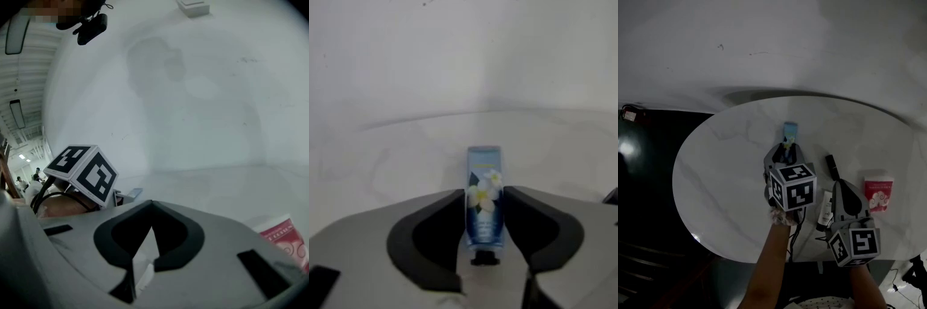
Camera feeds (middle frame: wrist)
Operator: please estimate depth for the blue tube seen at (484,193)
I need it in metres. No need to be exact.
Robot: 0.11 m
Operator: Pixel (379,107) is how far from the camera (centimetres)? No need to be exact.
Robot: 24 cm
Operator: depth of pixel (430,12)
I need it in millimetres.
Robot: 119 mm
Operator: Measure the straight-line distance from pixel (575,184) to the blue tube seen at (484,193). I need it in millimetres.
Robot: 95 mm
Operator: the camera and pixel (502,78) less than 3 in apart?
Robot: No
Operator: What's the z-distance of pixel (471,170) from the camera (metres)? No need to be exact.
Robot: 0.12 m
